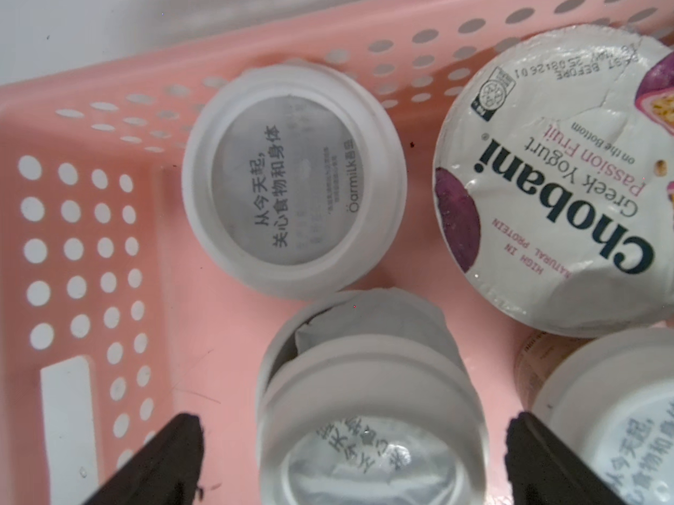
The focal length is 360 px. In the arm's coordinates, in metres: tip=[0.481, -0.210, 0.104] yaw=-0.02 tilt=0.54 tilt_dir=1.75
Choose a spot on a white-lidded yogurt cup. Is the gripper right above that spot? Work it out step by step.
White-lidded yogurt cup: at (369, 443)
Going straight down, the gripper lands at: (355, 426)
Gap right in the image ≈ 0.003 m
Gap up in the image ≈ -0.007 m
Image right, in the arm's axes = (cos(yaw), sin(yaw)) = (cos(-0.02), sin(-0.02)) = (1.000, -0.020)
Image up, in the arm's axes = (-sin(yaw), cos(yaw)) = (0.020, 1.000)
Move = gap right × image right + gap up × image up = 0.003 × (1.000, -0.020) + (-0.007) × (0.020, 1.000) = (0.003, -0.007) m
New position = tip + move = (0.481, -0.210) + (0.003, -0.007) = (0.484, -0.217) m
Distance to move = √(0.003² + (-0.007)²) = 0.008 m
Lined up (within 0.02 m)? 0.008 < 0.02, so yes
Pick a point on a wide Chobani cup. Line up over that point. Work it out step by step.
Wide Chobani cup: at (587, 179)
Going straight down, the gripper lands at: (355, 426)
Gap right in the image ≈ 0.074 m
Gap up in the image ≈ 0.064 m
Image right, in the arm's axes = (cos(yaw), sin(yaw)) = (cos(-0.02), sin(-0.02)) = (1.000, -0.020)
Image up, in the arm's axes = (-sin(yaw), cos(yaw)) = (0.020, 1.000)
Move = gap right × image right + gap up × image up = 0.074 × (1.000, -0.020) + 0.064 × (0.020, 1.000) = (0.075, 0.063) m
New position = tip + move = (0.481, -0.210) + (0.075, 0.063) = (0.556, -0.147) m
Distance to move = √(0.075² + 0.063²) = 0.098 m
Lined up before the move (within 0.02 m)? 0.098 ≥ 0.02, so no
